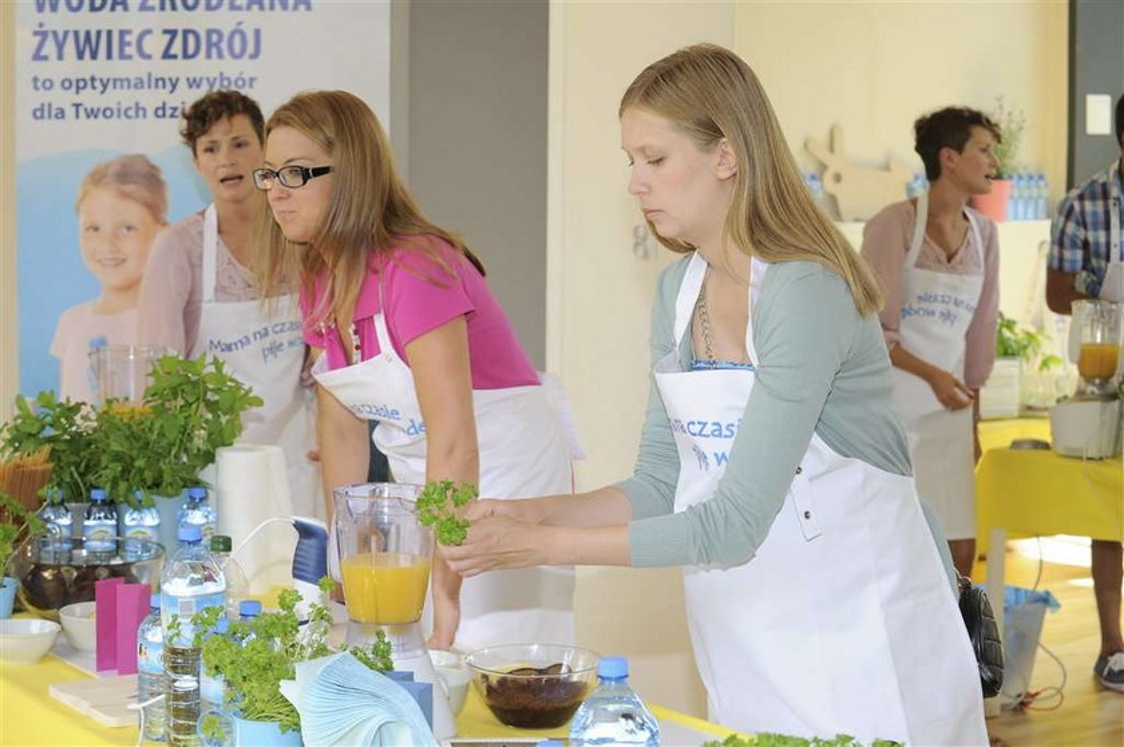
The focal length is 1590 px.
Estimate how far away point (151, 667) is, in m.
1.95
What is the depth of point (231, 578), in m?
2.25
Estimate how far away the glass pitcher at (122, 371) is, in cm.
330.5
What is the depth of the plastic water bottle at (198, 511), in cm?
271.3
